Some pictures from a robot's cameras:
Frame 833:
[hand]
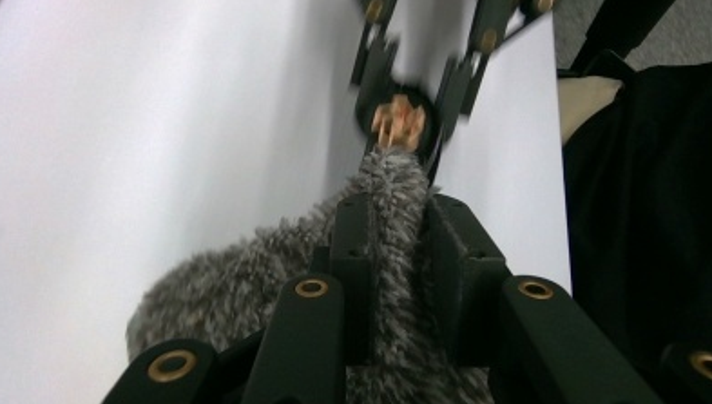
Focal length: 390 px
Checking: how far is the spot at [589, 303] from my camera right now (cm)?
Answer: 24.4 cm
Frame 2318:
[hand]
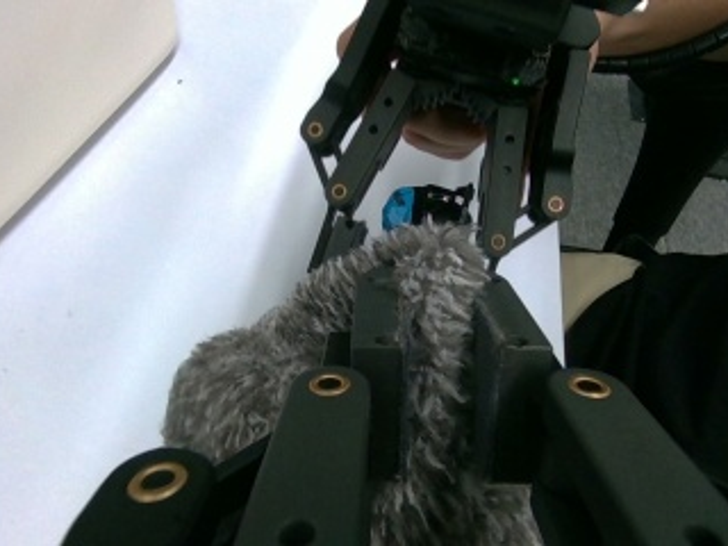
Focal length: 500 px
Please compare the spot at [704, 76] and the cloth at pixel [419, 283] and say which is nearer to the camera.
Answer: the cloth at pixel [419, 283]
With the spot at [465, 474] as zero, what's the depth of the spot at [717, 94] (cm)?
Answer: 26.7 cm
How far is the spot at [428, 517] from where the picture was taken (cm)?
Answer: 8.6 cm
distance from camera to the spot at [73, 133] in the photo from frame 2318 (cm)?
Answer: 30.2 cm
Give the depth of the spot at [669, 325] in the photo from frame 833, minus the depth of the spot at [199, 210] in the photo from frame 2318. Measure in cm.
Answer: -8.4 cm
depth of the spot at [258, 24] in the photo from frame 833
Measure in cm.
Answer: 21.1 cm
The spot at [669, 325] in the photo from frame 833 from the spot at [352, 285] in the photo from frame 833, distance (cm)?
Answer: 23.2 cm
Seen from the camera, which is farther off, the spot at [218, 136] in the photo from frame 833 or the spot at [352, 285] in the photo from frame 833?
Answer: the spot at [218, 136] in the photo from frame 833
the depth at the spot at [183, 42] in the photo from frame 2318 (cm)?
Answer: 37.2 cm
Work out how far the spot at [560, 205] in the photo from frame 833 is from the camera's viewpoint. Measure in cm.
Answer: 19.0 cm
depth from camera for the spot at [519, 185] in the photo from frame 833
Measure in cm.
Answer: 19.2 cm
